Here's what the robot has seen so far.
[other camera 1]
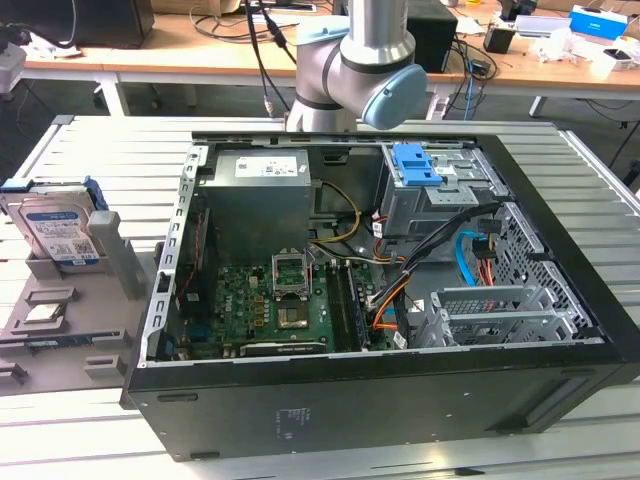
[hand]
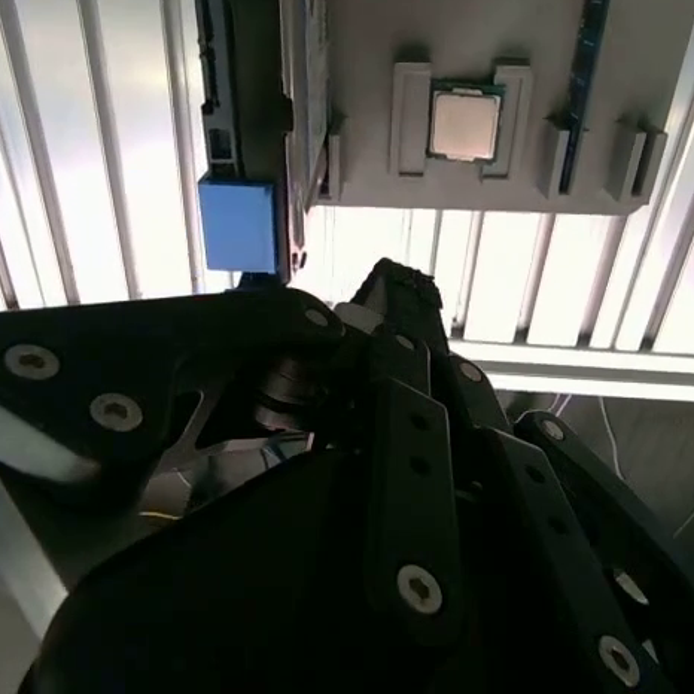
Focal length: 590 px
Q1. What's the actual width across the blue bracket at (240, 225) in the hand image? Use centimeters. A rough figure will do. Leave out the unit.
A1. 2

